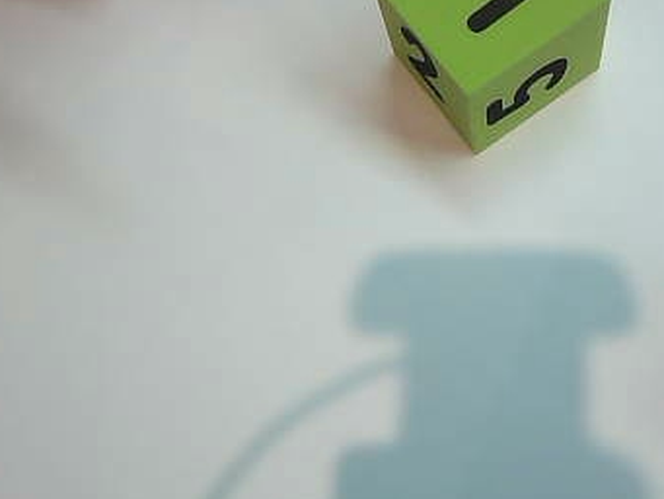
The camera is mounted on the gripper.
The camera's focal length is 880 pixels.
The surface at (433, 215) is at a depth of 30 cm.
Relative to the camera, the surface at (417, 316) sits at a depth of 29 cm.
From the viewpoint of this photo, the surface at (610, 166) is 29 cm away.
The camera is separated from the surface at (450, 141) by 30 cm.
